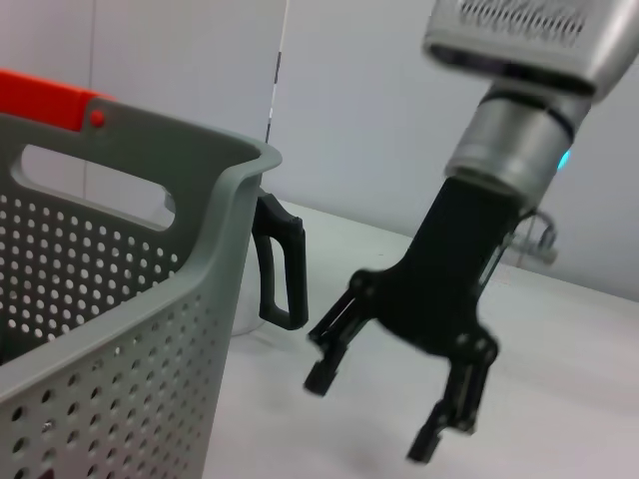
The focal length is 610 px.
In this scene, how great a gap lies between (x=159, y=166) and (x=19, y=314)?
0.14 m

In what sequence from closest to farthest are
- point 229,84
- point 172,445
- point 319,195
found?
point 172,445
point 229,84
point 319,195

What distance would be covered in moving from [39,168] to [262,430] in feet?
0.92

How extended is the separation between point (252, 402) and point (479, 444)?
0.16 metres

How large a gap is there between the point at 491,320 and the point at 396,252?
6.99 inches

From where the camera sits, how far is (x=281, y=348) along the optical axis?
1.655 ft

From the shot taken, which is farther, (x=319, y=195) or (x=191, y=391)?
(x=319, y=195)

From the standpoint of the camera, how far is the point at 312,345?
1.698 ft

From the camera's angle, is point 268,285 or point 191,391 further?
point 268,285

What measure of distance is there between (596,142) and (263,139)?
445mm

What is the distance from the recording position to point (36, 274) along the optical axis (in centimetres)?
37.5

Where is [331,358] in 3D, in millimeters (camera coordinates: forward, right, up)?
(376, 11, -71)

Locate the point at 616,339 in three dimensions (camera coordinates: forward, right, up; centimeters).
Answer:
(65.2, 32.1, -10.2)

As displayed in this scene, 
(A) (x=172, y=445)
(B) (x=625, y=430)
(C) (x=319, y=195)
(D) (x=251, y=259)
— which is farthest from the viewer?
(C) (x=319, y=195)

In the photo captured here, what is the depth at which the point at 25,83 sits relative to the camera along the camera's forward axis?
34.3 cm

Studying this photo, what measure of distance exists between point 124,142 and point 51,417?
192 mm

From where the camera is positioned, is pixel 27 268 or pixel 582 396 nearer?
pixel 27 268

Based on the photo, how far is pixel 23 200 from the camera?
36.5 centimetres

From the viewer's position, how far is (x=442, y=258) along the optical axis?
0.33 meters

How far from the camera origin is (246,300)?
56.6 centimetres

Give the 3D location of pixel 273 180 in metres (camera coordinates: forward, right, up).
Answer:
(0.919, -0.062, 0.096)

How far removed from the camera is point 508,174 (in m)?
0.32

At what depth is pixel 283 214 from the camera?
0.47m
